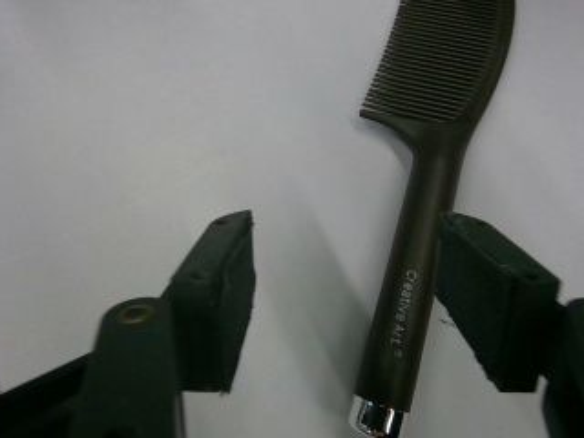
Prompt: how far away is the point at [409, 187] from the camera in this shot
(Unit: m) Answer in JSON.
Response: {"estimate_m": 0.151}

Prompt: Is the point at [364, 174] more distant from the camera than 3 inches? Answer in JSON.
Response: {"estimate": true}

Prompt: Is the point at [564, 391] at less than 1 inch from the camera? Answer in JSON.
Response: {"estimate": false}

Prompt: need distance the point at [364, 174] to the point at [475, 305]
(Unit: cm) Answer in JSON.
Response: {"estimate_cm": 9.3}

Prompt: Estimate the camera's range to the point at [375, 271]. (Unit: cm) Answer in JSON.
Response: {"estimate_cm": 15.3}

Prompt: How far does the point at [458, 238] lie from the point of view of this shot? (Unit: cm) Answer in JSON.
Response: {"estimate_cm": 8.3}

